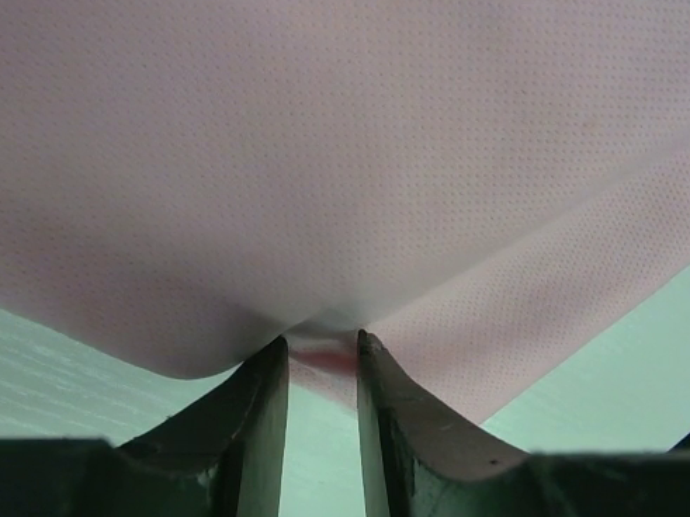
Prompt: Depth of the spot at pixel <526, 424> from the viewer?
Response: The camera is 8.2 in from the spot at pixel <526, 424>.

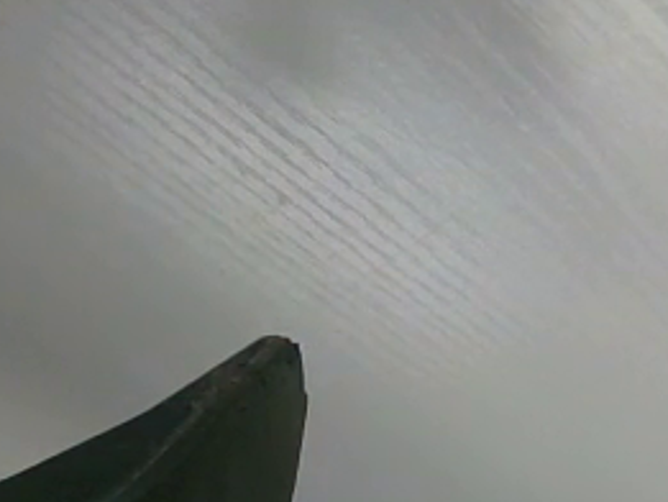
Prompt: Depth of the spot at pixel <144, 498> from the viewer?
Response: The camera is 3.6 in from the spot at pixel <144, 498>.

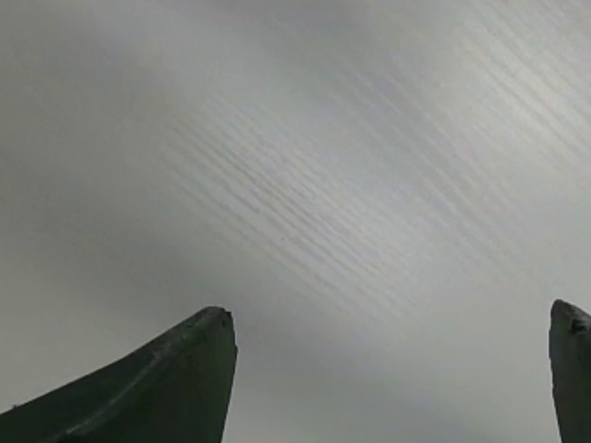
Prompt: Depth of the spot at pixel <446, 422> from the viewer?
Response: The camera is 10.9 in from the spot at pixel <446, 422>.

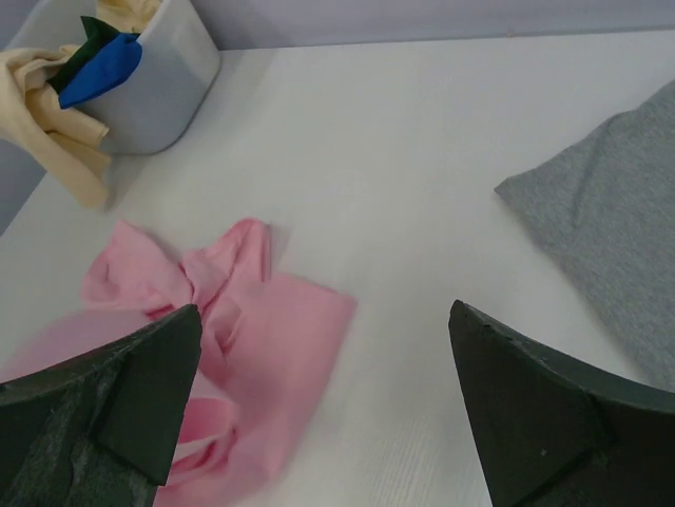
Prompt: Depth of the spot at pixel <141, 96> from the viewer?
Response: The camera is 21.5 in from the spot at pixel <141, 96>.

